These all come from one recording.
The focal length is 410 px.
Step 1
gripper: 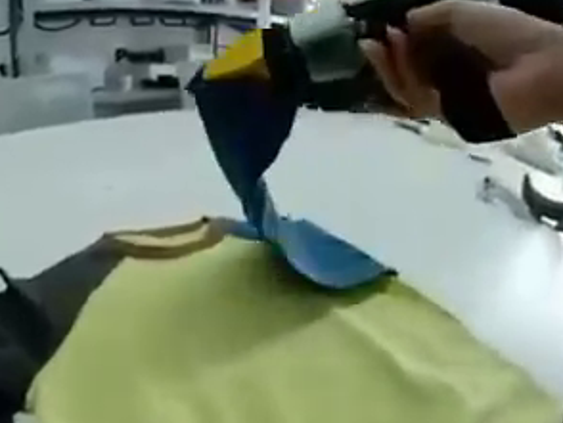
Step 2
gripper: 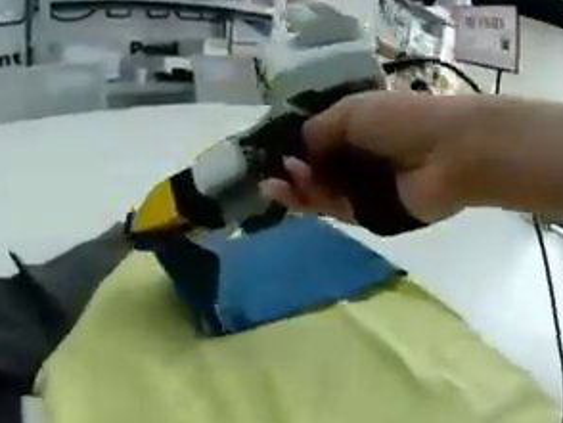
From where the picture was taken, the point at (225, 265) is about 0.358 meters away.
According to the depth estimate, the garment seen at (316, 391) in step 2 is 0.241 meters from the camera.
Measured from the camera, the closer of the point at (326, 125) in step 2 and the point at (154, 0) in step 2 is the point at (326, 125) in step 2.
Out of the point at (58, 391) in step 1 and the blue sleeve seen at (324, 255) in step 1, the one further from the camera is the blue sleeve seen at (324, 255) in step 1.
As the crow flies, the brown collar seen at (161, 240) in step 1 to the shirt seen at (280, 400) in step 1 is 0.224 meters.
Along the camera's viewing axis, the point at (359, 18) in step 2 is 0.231 meters out.
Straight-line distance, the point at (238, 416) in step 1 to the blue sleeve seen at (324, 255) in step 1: 0.224 meters.
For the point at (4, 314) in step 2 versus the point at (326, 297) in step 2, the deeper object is the point at (326, 297) in step 2.
